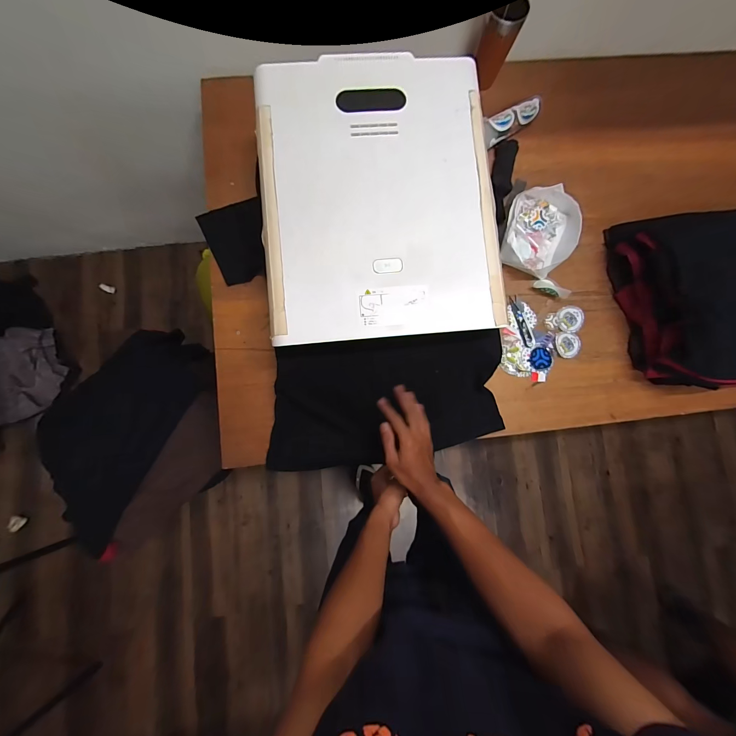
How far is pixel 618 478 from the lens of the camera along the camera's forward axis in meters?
1.464

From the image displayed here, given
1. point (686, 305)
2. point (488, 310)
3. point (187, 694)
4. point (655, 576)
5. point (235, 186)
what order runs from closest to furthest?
point (488, 310), point (686, 305), point (235, 186), point (187, 694), point (655, 576)

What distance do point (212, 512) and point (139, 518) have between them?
60.7 cm

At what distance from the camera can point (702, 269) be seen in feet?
1.845

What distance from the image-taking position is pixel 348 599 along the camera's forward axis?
0.394 meters

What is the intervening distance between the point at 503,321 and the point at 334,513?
3.823 ft

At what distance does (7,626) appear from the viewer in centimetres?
114.4

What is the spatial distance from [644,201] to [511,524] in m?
1.275

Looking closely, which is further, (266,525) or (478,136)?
(266,525)

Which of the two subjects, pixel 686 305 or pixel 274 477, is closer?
pixel 686 305

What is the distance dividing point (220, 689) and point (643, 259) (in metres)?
2.023

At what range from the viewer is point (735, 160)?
807 millimetres

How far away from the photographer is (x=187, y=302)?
4.868ft

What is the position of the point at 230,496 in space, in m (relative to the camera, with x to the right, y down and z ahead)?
(-0.592, 0.552, 1.358)

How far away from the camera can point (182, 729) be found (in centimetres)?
125.5

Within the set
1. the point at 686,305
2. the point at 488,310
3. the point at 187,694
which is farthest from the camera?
the point at 187,694

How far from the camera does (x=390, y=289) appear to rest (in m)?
0.529

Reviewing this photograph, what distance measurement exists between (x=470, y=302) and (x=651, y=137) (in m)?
0.816

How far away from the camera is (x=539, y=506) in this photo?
1429mm

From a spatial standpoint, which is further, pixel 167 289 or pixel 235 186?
pixel 167 289

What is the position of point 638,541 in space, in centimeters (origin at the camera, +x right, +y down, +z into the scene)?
(123.2, 79.1, 143.9)

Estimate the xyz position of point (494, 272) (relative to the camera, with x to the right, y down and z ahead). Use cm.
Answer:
(21.6, -16.2, 53.9)

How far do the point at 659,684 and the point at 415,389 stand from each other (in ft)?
4.569
